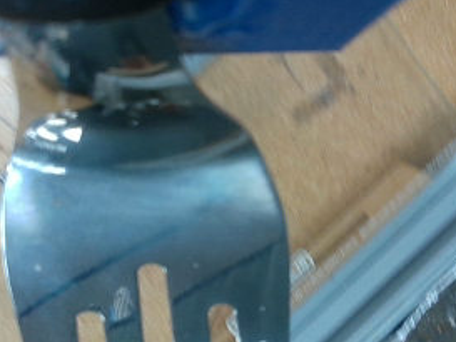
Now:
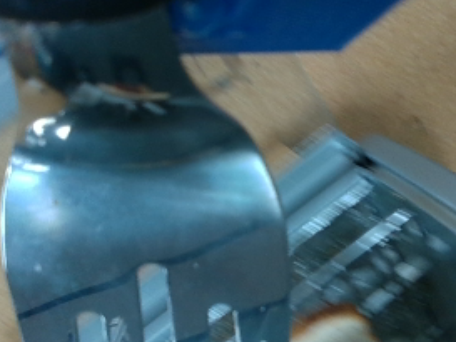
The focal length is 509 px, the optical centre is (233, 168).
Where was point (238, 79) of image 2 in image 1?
[340, 90]
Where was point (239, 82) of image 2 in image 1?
[343, 94]
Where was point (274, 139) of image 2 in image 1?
[389, 156]
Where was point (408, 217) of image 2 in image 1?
out of view
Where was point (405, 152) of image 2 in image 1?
out of view
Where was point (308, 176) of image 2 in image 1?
[441, 196]
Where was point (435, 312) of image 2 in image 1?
out of view
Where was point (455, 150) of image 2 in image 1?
out of view
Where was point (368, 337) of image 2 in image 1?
out of view
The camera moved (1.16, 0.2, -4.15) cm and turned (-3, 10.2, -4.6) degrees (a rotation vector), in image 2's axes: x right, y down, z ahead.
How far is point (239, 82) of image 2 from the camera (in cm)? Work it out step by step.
Same point in image 1: (343, 94)
Lens distortion: small
Corrected for the turn = (343, 94) rotated by (3, -10.2, 4.6) degrees = (258, 74)
Disparity in x = 258 - 239 = 19 px
Pixels from centre = 258 - 233 = 25 px
Depth = (focal length * move right - pixels from centre * move ahead) / disparity = (509 * 1.16 - 25 * (-4.15)) / 19 = (590.44 - (-103.75)) / 19 = 694.19 / 19 = 36.5 cm
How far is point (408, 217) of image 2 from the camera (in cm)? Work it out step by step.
Same point in image 1: out of view, so can't triangulate
Depth by eye: about 30.4 cm
